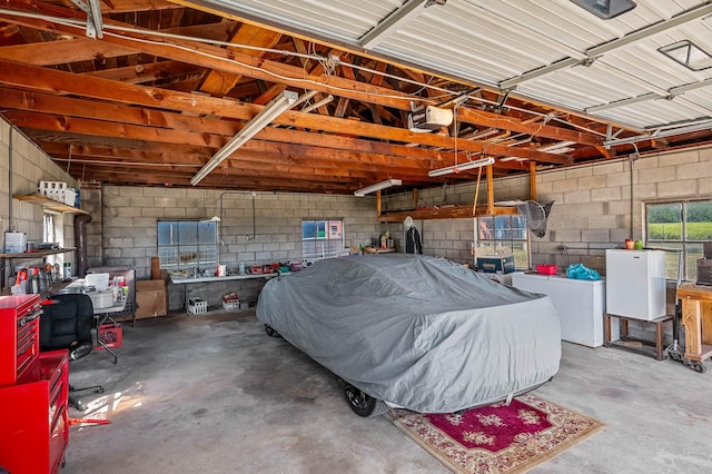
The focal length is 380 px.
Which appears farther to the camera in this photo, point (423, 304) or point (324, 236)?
point (324, 236)

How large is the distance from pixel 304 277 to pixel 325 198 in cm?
505

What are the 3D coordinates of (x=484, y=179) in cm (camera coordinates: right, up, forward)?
(245, 109, 715)

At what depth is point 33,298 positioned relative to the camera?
7.20ft

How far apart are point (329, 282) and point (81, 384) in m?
2.83

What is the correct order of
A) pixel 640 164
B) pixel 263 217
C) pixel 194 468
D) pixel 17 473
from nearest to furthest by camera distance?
pixel 17 473 < pixel 194 468 < pixel 640 164 < pixel 263 217

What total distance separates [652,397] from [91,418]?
4.94 m

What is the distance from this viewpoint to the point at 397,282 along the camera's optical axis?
137 inches

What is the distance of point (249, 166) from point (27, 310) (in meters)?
3.84

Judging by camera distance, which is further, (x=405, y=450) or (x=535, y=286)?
(x=535, y=286)

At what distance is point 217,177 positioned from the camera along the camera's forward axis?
6941 millimetres

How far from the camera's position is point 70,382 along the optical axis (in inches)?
160

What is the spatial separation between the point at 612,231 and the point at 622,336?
4.75 ft

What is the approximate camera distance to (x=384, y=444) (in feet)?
8.88

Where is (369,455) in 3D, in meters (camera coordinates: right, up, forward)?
(0.10, -1.50, 2.57)

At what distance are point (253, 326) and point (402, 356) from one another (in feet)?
13.9

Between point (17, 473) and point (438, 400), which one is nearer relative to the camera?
point (17, 473)

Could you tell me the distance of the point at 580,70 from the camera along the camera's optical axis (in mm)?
2248

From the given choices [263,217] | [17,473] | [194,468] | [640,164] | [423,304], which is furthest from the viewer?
[263,217]

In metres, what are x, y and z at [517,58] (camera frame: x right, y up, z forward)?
(0.89, 0.98, 2.07)

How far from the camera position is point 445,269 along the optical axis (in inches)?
153

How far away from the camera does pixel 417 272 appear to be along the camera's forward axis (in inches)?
147

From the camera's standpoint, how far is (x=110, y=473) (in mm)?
2436
